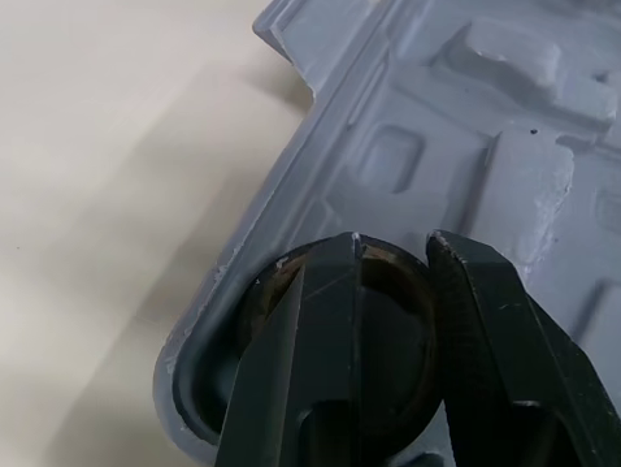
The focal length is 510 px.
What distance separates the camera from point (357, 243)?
0.095 m

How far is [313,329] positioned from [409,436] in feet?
0.110

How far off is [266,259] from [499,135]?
0.067 m

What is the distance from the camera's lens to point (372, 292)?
10.6cm

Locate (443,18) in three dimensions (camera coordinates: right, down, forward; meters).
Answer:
(0.043, -0.069, 0.160)

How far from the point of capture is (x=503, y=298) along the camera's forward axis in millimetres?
70

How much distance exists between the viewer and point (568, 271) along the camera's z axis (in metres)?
0.112

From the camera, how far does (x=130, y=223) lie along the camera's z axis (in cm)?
12.1

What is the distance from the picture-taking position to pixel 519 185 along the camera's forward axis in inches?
4.65

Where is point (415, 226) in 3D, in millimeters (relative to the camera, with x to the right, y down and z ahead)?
(23, -2, 115)

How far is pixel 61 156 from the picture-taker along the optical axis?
13.0 cm

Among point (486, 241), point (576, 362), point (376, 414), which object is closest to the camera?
point (576, 362)

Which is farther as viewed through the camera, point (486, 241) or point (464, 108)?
point (464, 108)

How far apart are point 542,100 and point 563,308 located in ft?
0.199

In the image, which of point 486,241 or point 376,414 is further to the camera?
point 486,241

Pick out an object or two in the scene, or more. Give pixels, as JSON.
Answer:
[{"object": "black tape roll", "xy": [365, 347]}]

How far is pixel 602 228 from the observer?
119mm

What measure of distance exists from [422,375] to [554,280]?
42 mm
